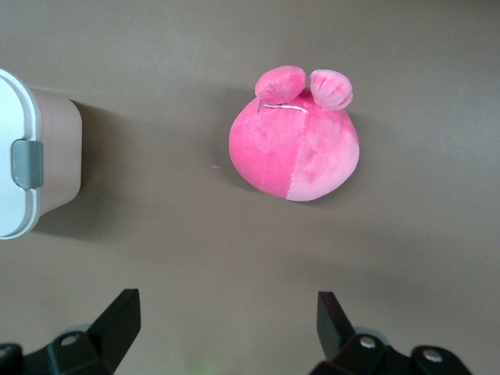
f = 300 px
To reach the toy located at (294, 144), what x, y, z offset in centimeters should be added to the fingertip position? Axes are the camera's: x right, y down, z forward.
6.4, -11.6, 21.7
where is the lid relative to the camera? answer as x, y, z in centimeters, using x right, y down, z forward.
-29.7, -5.2, 38.6
